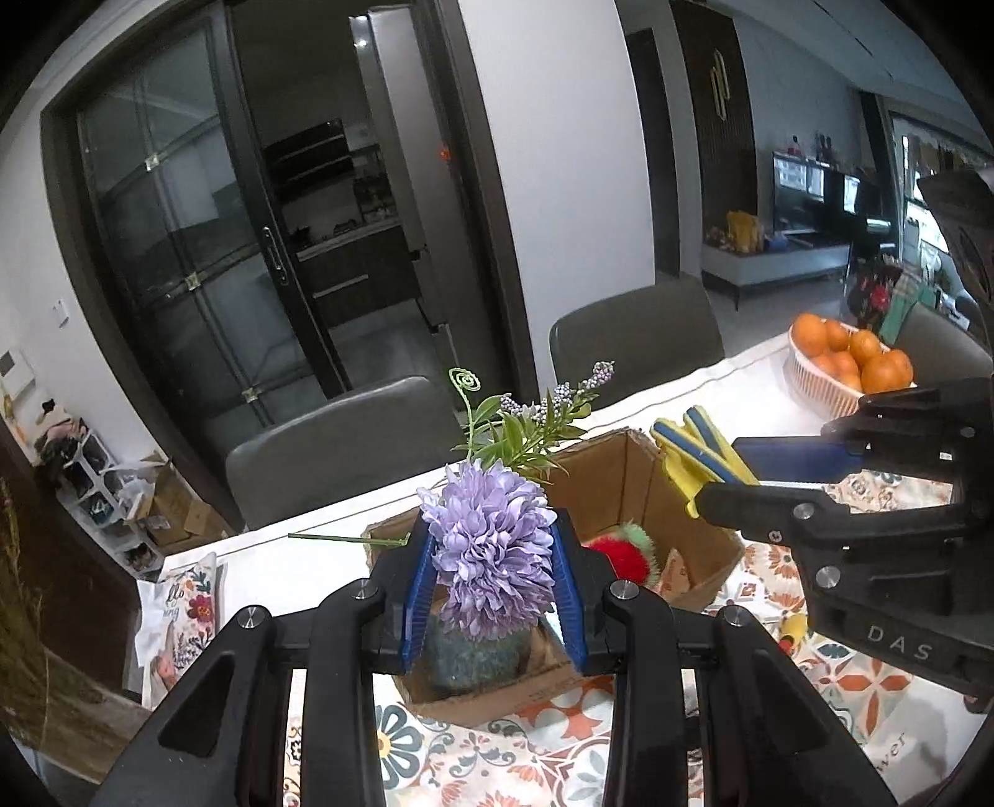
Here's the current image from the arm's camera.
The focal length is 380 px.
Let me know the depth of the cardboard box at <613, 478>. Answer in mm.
333 mm, roughly.
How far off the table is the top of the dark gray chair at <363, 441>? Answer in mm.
Its top is 105 mm up.
